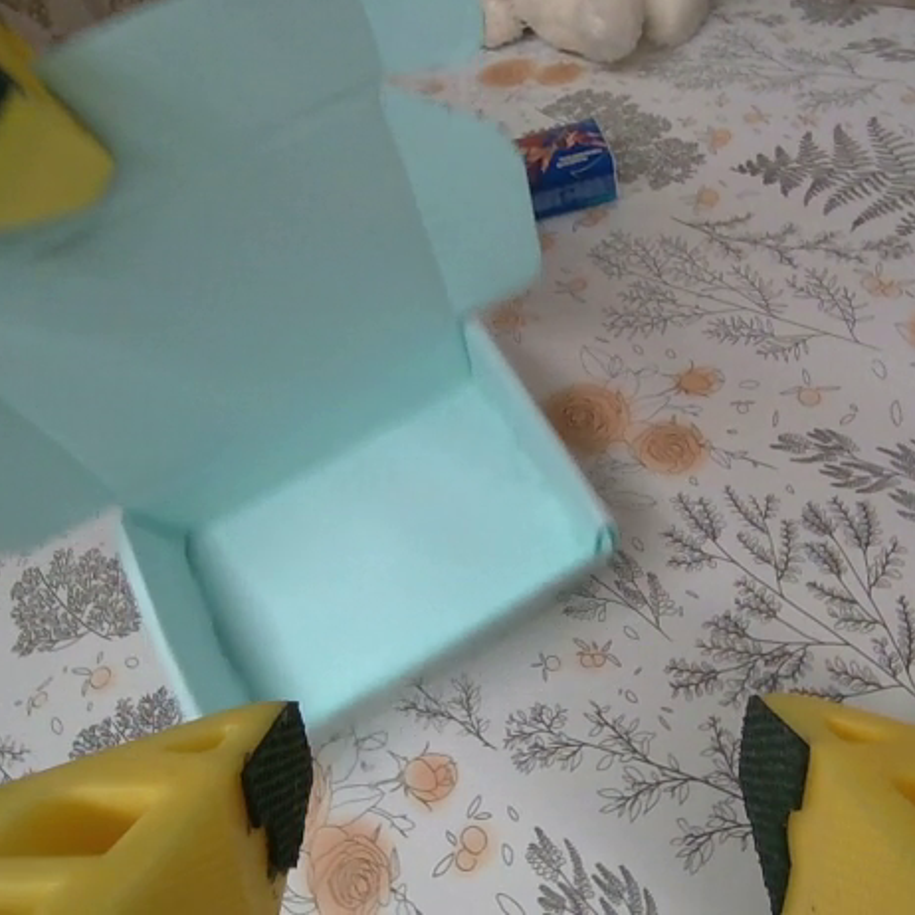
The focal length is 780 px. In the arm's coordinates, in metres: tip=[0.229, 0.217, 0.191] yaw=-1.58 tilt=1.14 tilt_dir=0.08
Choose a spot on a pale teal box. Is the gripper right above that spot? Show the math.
Pale teal box: at (383, 539)
Going straight down, the gripper lands: below the image
Offset right in the image ~ -0.085 m
Offset up in the image ~ 0.135 m
Image right, in the arm's axes = (cos(yaw), sin(yaw)) = (cos(-1.58), sin(-1.58)) = (-0.009, -1.000)
Image up, in the arm's axes = (-sin(yaw), cos(yaw)) = (1.000, -0.009)
Move = offset right * image right + offset up * image up = -0.085 * (-0.009, -1.000) + 0.135 * (1.000, -0.009) = (0.136, 0.084) m
New position = tip + move = (0.229, 0.217) + (0.136, 0.084) = (0.365, 0.301) m
Length of the move = sqrt(0.136**2 + 0.084**2) = 0.160 m
Lined up (within 0.02 m)? 0.160 >= 0.02, so no
